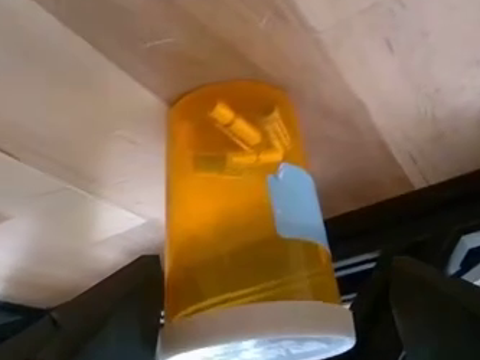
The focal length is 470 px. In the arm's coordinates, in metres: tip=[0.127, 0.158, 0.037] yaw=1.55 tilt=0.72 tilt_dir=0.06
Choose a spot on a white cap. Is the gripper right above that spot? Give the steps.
White cap: at (274, 334)
Where the gripper would land: (286, 272)
Offset right in the picture ≈ -0.005 m
Offset up in the picture ≈ 0.013 m, ignoring height (the point only appears below the landing spot because of the viewpoint)
Picture right, in the arm's axes = (cos(yaw), sin(yaw)) = (cos(1.55), sin(1.55)) = (0.021, 1.000)
Picture up, in the arm's axes = (-sin(yaw), cos(yaw)) = (-1.000, 0.021)
Move = offset right × picture right + offset up × picture up = -0.005 × (0.021, 1.000) + 0.013 × (-1.000, 0.021) = (-0.013, -0.005) m
New position = tip + move = (0.127, 0.158) + (-0.013, -0.005) = (0.114, 0.153) m
Length of the move = √((-0.013)² + (-0.005)²) = 0.014 m
Lined up (within 0.02 m)? 0.014 < 0.02, so yes
